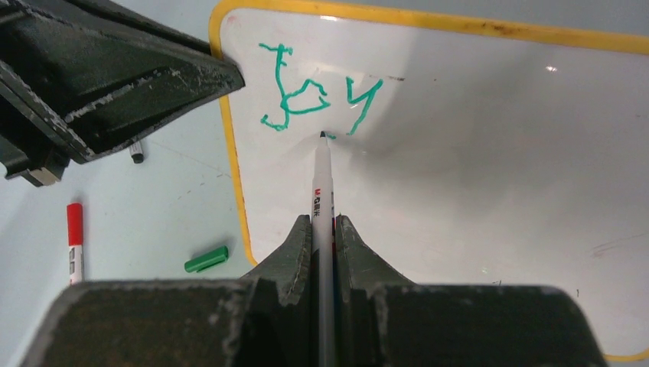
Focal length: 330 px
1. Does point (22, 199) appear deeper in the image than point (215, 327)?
Yep.
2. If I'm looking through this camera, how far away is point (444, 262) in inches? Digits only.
8.6
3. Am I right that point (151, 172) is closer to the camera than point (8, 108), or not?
Nope.
